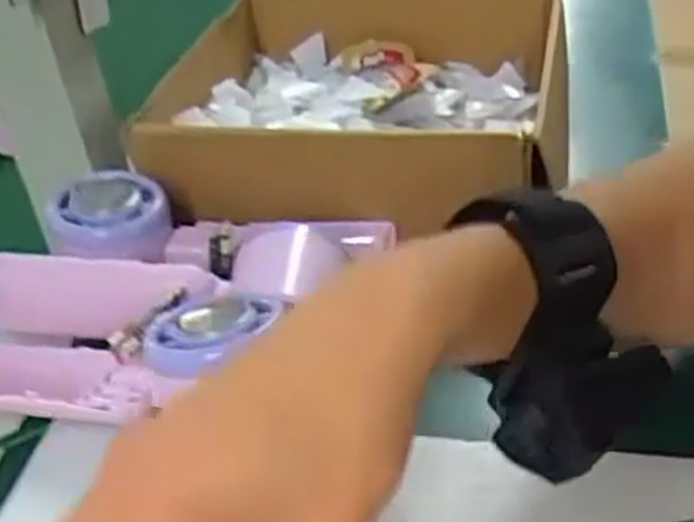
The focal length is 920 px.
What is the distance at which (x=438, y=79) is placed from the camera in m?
0.589

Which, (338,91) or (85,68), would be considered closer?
(85,68)

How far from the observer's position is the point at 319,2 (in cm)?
61.9

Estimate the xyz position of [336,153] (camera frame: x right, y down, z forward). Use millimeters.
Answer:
(-4, -51, 447)

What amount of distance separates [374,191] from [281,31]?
0.229 metres

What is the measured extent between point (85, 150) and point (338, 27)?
9.35 inches

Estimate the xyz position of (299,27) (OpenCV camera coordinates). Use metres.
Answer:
(-0.030, -0.156, 0.640)

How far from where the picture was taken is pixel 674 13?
877 millimetres

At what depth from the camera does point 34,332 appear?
1.414 ft

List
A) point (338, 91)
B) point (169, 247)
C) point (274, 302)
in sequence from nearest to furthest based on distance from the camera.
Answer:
1. point (274, 302)
2. point (169, 247)
3. point (338, 91)

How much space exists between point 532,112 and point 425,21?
0.120 meters

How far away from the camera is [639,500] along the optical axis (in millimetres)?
338

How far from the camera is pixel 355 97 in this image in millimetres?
555

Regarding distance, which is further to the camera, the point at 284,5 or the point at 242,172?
the point at 284,5

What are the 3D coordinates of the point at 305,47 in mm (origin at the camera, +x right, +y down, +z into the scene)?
(-26, -140, 627)

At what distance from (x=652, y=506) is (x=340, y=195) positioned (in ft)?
0.702

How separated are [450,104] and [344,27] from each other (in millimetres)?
115

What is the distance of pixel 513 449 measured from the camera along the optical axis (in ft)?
0.921

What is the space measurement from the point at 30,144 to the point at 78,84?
3.9cm

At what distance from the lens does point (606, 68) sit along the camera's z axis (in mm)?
624

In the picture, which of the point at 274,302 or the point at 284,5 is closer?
the point at 274,302

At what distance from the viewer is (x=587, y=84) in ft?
1.983

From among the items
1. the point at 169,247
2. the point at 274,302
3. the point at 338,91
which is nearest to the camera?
the point at 274,302
